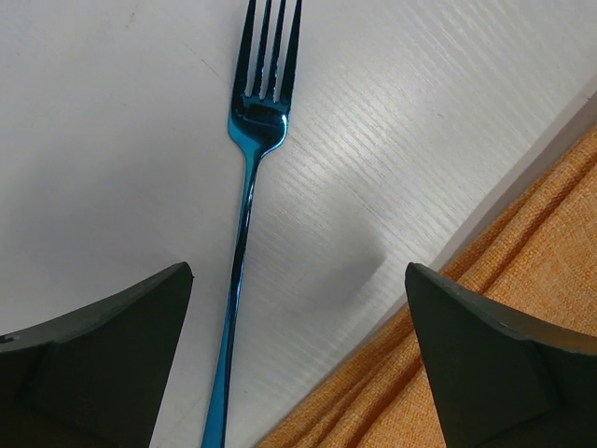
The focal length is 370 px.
<question>To grab the orange cloth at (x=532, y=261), do I steer left or right?</question>
<answer>right</answer>
<question>How much reach is still needed along the approach axis to get level with the orange cloth, in m?</question>
<answer>0.007</answer>
